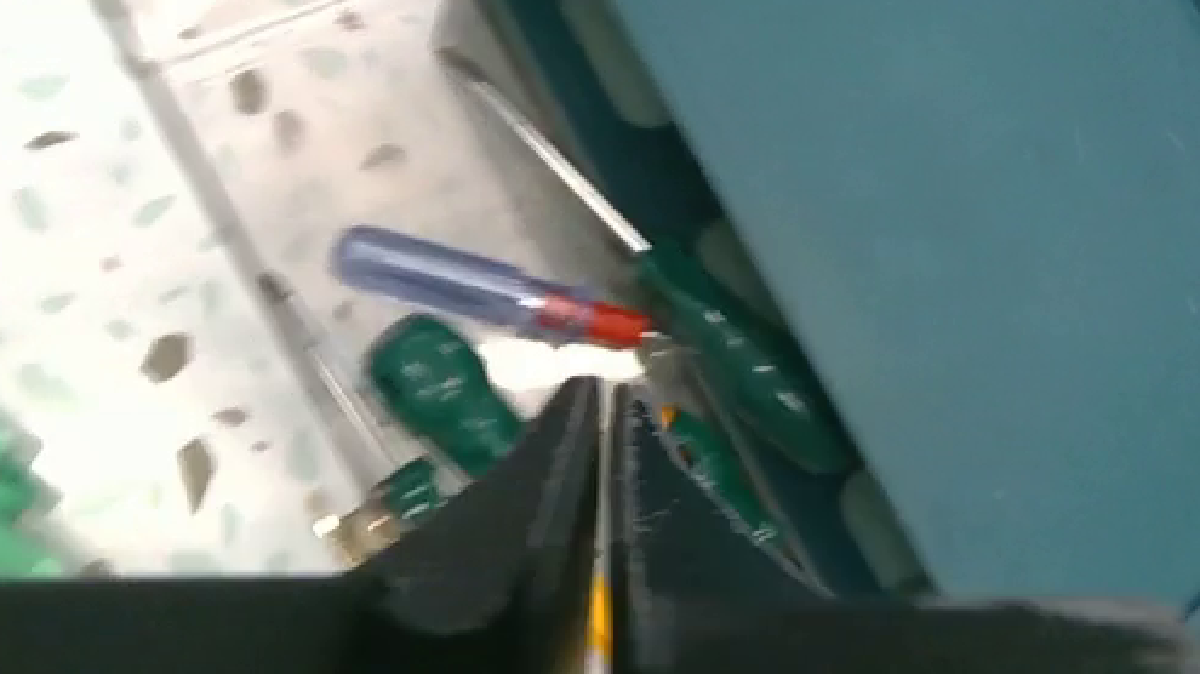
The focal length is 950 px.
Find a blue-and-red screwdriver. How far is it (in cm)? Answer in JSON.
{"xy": [476, 292], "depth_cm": 30.1}
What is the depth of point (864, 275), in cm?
28.5
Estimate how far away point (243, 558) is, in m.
0.350
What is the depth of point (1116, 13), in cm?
34.6
